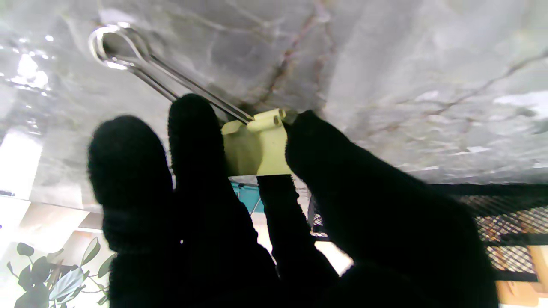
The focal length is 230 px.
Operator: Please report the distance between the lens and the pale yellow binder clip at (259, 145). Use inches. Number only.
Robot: 4.5
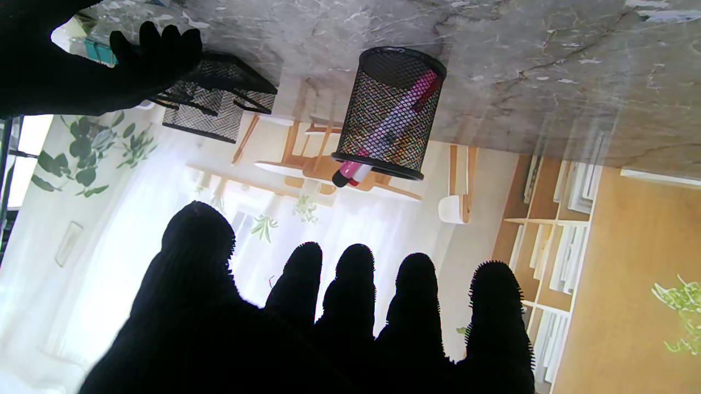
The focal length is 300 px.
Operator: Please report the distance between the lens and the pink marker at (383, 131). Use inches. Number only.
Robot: 10.3
